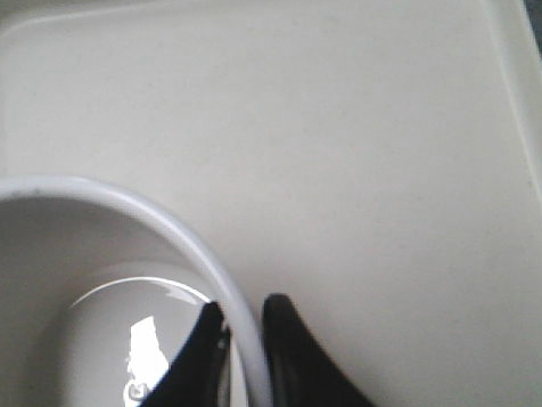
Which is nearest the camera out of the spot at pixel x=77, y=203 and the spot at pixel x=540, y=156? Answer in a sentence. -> Pretty sure it's the spot at pixel x=77, y=203.
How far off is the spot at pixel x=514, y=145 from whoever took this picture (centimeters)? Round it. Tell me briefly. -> 21 cm from the camera.
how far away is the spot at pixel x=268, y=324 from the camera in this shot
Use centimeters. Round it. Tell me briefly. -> Estimated at 10 cm.
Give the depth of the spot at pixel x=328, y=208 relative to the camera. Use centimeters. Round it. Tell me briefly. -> Maybe 21 cm.
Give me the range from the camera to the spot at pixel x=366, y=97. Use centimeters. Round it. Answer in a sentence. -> The camera is 22 cm from the spot at pixel x=366, y=97.
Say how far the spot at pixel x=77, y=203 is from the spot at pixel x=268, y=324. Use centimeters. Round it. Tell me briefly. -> Around 5 cm.
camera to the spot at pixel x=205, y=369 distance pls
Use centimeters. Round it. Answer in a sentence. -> The camera is 9 cm from the spot at pixel x=205, y=369.
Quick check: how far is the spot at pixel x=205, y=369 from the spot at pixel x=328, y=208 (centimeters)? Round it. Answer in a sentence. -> My estimate is 13 cm.
